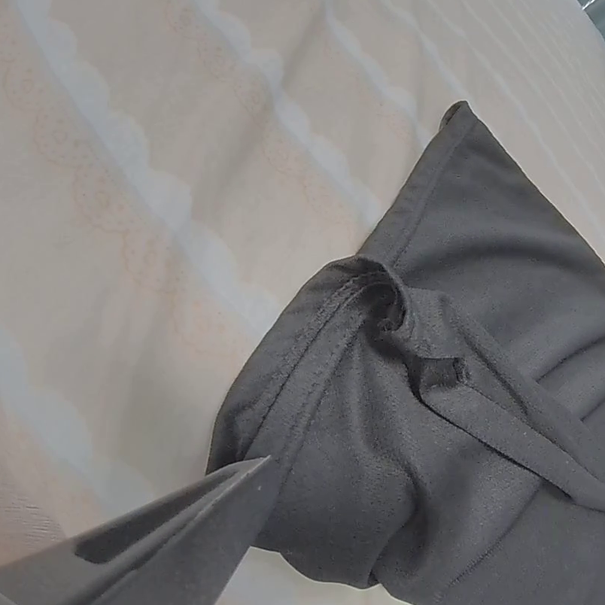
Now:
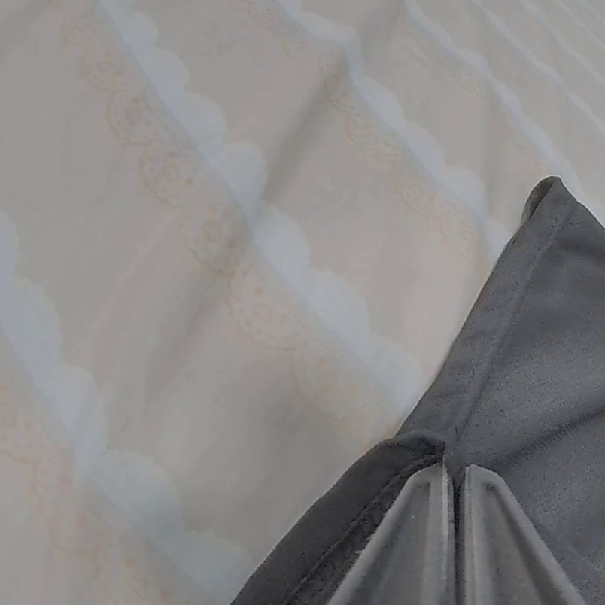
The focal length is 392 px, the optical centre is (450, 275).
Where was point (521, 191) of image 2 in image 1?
[439, 110]
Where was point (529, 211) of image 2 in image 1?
[445, 122]
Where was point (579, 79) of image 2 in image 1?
[482, 40]
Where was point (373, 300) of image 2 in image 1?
[350, 158]
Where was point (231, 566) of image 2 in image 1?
[270, 308]
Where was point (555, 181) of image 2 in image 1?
[464, 104]
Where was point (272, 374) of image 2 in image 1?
[293, 190]
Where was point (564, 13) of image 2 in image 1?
out of view
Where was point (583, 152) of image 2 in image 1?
[483, 92]
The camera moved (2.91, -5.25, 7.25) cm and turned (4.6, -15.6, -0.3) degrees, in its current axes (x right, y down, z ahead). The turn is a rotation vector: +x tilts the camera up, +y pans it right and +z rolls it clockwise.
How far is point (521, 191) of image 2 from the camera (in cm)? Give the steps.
In image 1: (439, 110)
Lens distortion: too large to triangulate
Depth: about 19.2 cm
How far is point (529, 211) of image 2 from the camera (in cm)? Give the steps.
In image 1: (445, 122)
Lens distortion: too large to triangulate
Depth: about 18.6 cm
